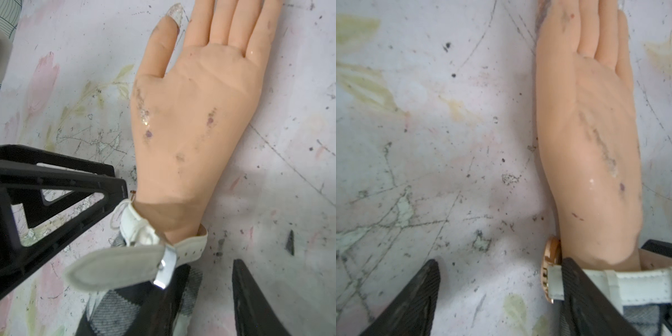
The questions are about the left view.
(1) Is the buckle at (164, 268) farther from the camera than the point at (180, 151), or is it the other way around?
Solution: Checking the buckle at (164, 268) against the point at (180, 151), the farther from the camera turns out to be the point at (180, 151).
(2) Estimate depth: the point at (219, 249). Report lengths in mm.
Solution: The camera sees the point at (219, 249) at a depth of 123 millimeters.
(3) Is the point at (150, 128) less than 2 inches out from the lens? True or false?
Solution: False.
